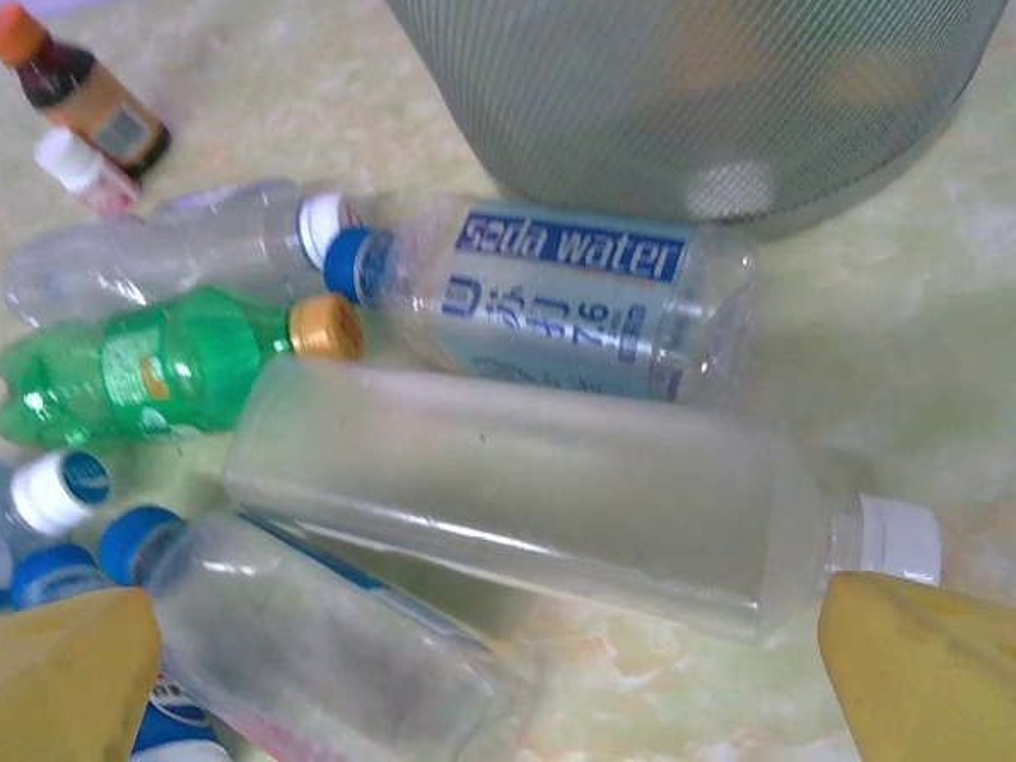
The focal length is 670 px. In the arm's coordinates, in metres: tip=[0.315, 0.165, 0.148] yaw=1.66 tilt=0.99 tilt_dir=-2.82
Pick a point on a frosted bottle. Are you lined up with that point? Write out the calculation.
Frosted bottle: at (521, 498)
Going straight down, the gripper lands at: (632, 675)
Gap right in the image ≈ -0.015 m
Gap up in the image ≈ 0.041 m
Image right, in the arm's axes = (cos(yaw), sin(yaw)) = (cos(1.66), sin(1.66)) = (-0.089, 0.996)
Image up, in the arm's axes = (-sin(yaw), cos(yaw)) = (-0.996, -0.089)
Move = gap right × image right + gap up × image up = -0.015 × (-0.089, 0.996) + 0.041 × (-0.996, -0.089) = (-0.040, -0.019) m
Target = tip + move = (0.315, 0.165) + (-0.040, -0.019) = (0.275, 0.146) m
Length of the move = √((-0.040)² + (-0.019)²) = 0.044 m
Lined up (within 0.02 m)? 0.044 ≥ 0.02, so no
